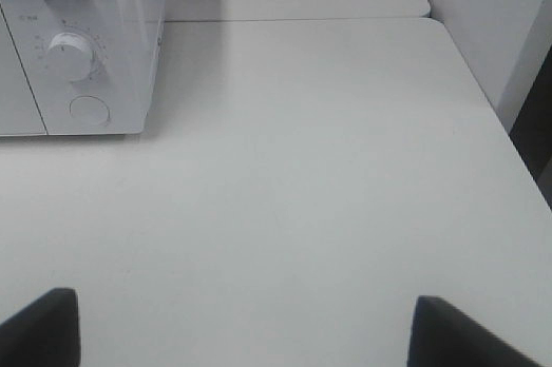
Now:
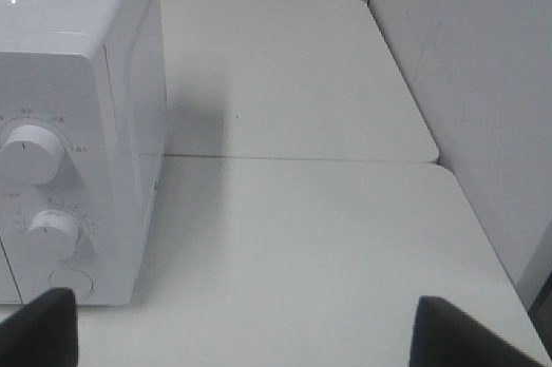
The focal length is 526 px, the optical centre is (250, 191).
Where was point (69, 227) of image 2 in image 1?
[83, 46]
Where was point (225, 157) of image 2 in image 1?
[224, 21]
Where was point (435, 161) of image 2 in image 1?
[427, 15]
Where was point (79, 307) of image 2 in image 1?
[99, 138]
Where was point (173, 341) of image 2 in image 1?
[184, 163]
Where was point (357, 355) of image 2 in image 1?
[348, 167]
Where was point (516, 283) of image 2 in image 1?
[497, 107]
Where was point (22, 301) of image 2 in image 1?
[47, 133]
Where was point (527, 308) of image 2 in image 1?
[508, 130]
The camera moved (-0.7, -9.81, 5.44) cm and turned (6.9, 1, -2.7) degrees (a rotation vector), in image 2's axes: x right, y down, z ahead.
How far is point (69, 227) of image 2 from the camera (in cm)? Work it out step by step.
In image 1: (83, 46)
Lens distortion: small
Corrected for the turn = (83, 46) rotated by (-6.9, -1, 2.7) degrees = (83, 104)
Shift in y = 104 − 227 = -123 px
Pixels from centre = 104 − 191 = -87 px
Depth = (focal length × move down − pixels from centre × move ahead) / shift = (526 × (-9.81) − (-87) × 5.44) / (-123) = (-5160.06 − (-473.28)) / (-123) = -4686.78 / (-123) = 38.1 cm
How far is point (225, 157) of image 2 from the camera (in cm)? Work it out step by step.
In image 1: (224, 21)
Lens distortion: small
Corrected for the turn = (224, 21) rotated by (-6.9, -1, 2.7) degrees = (222, 87)
Shift in y = 87 − 157 = -70 px
Pixels from centre = 87 − 191 = -104 px
Depth = (focal length × move down − pixels from centre × move ahead) / shift = (526 × (-9.81) − (-104) × 5.44) / (-70) = (-5160.06 − (-565.76)) / (-70) = -4594.3 / (-70) = 65.6 cm
